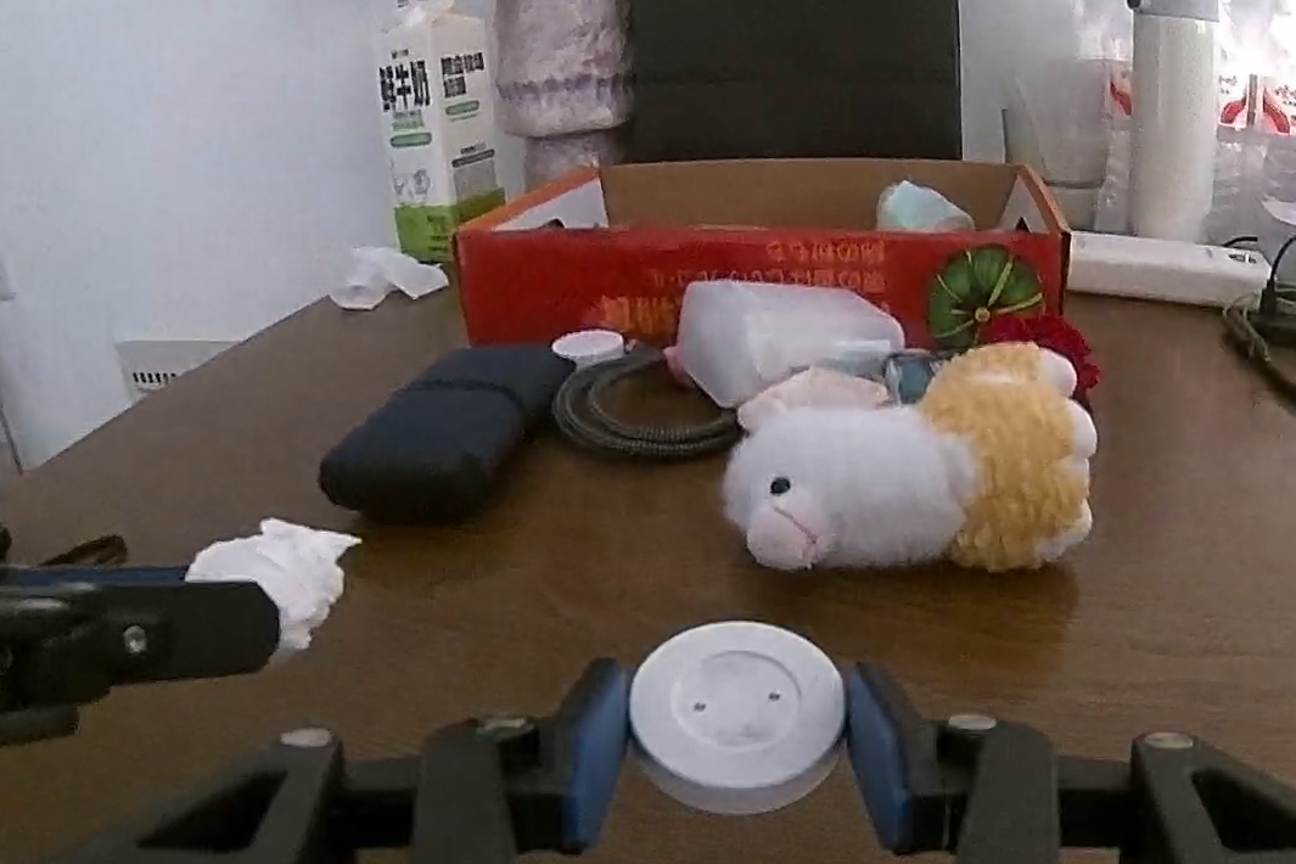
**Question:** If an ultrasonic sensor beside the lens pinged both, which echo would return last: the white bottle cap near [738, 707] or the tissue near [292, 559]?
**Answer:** The tissue.

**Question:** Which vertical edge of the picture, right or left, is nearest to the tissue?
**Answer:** Left.

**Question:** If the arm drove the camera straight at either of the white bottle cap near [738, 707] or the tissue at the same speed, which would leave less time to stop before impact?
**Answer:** The white bottle cap.

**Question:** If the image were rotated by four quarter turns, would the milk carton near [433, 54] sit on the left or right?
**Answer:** Left.

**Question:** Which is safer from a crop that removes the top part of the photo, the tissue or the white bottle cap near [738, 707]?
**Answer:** The white bottle cap.

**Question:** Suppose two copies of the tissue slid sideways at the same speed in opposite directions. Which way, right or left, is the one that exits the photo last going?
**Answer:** Right.

